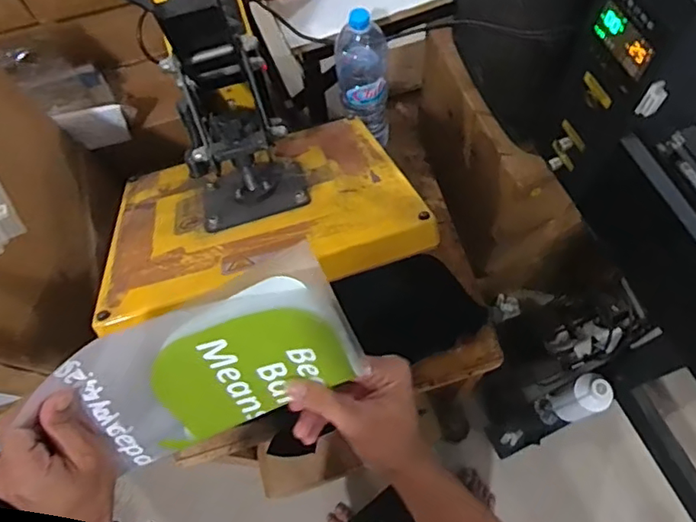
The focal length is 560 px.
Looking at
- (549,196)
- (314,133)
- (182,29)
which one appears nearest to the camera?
(182,29)

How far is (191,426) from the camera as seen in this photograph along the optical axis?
465 mm

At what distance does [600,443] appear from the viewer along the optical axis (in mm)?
1393

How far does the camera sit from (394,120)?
1.125 meters

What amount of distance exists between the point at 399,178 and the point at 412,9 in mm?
425

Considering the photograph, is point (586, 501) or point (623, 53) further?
point (586, 501)

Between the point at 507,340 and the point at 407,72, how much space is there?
0.821m

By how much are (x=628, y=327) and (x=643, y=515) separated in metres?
0.554

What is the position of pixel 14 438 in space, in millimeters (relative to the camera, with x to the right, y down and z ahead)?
(-229, 122, 403)

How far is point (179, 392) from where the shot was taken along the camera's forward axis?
17.58 inches

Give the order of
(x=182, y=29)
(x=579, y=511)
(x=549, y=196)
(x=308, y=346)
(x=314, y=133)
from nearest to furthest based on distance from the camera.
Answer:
(x=308, y=346)
(x=182, y=29)
(x=314, y=133)
(x=549, y=196)
(x=579, y=511)

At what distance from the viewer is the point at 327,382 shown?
1.497ft

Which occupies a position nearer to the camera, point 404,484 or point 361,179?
point 404,484

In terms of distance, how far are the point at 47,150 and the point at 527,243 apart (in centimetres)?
95.1

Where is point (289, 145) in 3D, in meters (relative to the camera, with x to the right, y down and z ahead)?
(-0.090, -0.181, 0.885)

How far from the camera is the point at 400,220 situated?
641 mm

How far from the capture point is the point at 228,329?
0.432 m

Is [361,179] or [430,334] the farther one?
[430,334]

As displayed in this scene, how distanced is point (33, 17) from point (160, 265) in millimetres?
563

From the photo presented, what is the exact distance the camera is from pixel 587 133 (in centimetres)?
69.5

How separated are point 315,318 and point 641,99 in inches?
17.07

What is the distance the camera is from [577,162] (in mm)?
748

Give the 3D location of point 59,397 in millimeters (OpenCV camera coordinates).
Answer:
(-212, 101, 430)
